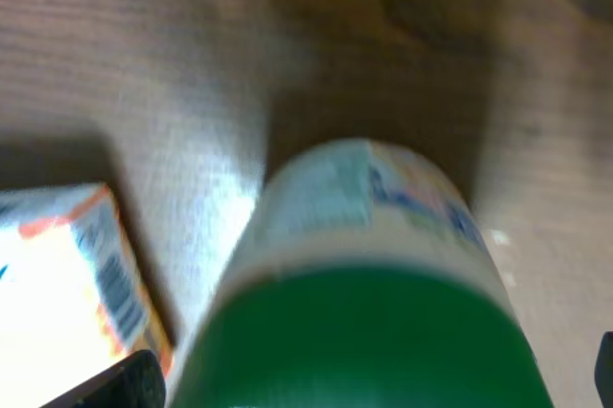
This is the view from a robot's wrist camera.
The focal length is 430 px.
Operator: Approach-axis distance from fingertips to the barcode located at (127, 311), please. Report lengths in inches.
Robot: 1.4 in
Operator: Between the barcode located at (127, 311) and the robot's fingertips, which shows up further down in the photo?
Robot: the robot's fingertips
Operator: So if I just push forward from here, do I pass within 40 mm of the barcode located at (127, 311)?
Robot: no
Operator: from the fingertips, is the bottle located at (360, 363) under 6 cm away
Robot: yes
